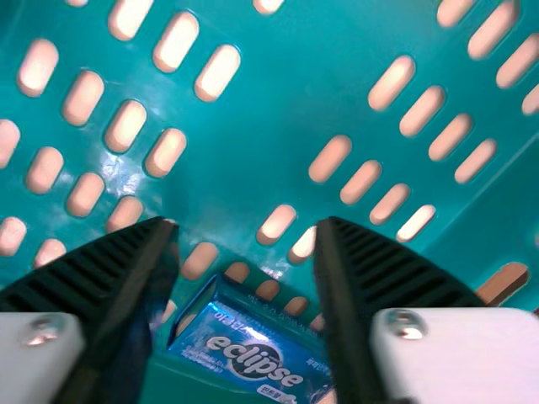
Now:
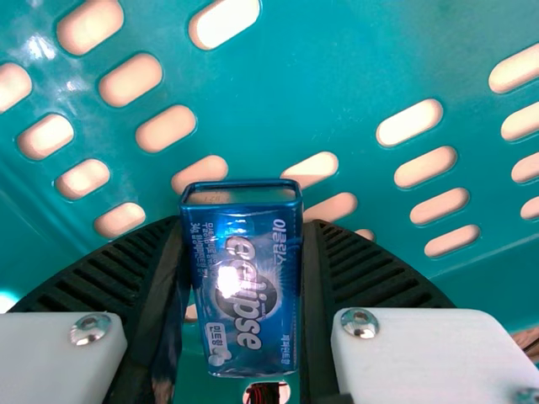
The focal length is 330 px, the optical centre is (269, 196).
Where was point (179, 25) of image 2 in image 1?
[140, 170]
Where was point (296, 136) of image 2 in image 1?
[253, 204]
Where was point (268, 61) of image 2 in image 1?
[208, 165]
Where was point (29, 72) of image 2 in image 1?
[60, 240]
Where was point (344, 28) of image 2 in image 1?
[248, 121]
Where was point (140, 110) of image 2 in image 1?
hidden
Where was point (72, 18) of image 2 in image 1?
[72, 196]
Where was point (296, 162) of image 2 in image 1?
[262, 221]
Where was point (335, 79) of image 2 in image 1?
[260, 155]
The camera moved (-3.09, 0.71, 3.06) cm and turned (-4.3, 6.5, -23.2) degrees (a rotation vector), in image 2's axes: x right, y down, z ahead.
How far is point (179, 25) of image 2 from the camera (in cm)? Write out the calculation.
Same point in image 1: (140, 170)
Lens distortion: small
Without the rotation = (140, 170) rotated by (4.3, -6.5, 23.2) degrees = (121, 84)
Disparity in y = 84 − 25 = 59 px
Pixels from centre = 84 − 196 = -112 px
Depth = (focal length × move down − pixels from centre × move ahead) ÷ disparity = (330 × 0.71 − (-112) × 3.06) ÷ 59 = (234.3 − (-342.72)) ÷ 59 = 577.02 ÷ 59 = 9.8 cm
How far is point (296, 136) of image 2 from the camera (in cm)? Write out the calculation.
Same point in image 1: (253, 204)
Lens distortion: small
Without the rotation = (253, 204) rotated by (4.3, -6.5, 23.2) degrees = (219, 165)
Disparity in x = 219 − 296 = -77 px
Pixels from centre = 219 − 269 = -50 px
Depth = (focal length × move right − pixels from centre × move ahead) ÷ disparity = (330 × (-3.09) − (-50) × 3.06) ÷ (-77) = (-1019.7 − (-153)) ÷ (-77) = -866.7 ÷ (-77) = 11.3 cm
